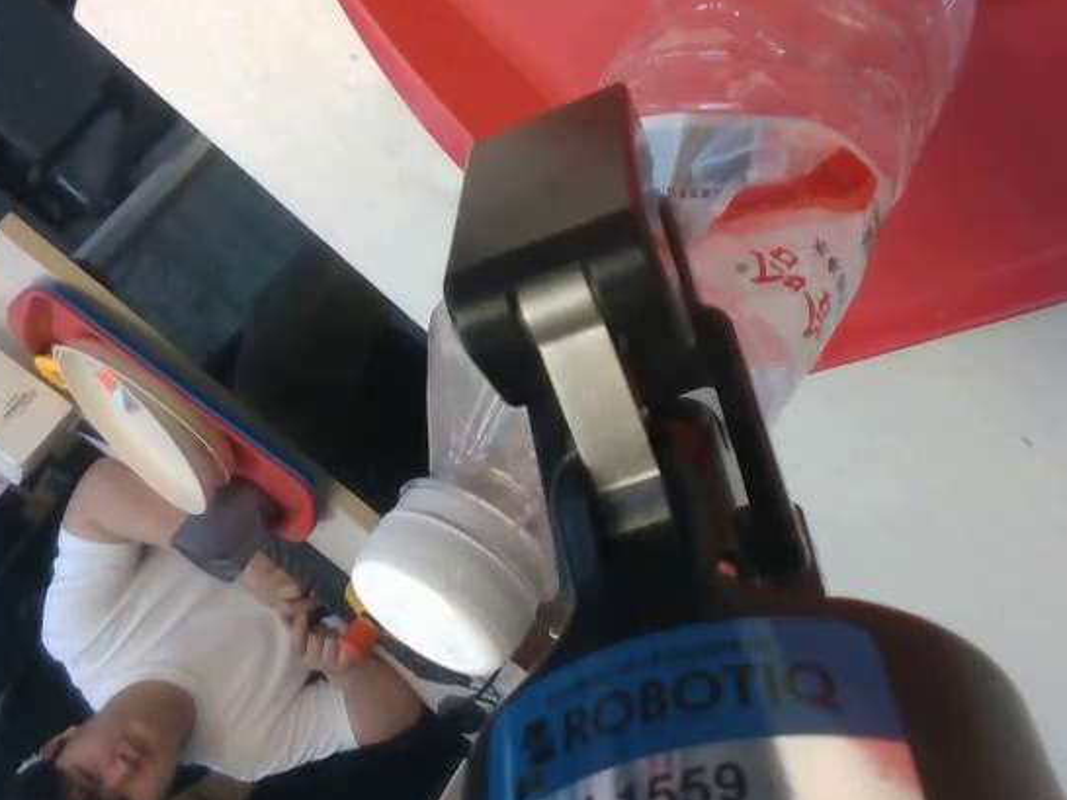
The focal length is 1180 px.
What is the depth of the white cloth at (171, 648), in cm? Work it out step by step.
Physical size ≈ 52.9 cm
Edge pixels: (53, 582), (348, 748)
Size in pixels = √((348 − 53)² + (748 − 582)²) = 338 px
Depth = focal length × physical size ÷ size in pixels = 1180 × 52.9 ÷ 338 = 184.7 cm
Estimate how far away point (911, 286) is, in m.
0.409
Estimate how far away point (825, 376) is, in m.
0.488
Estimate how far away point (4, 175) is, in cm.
283.8
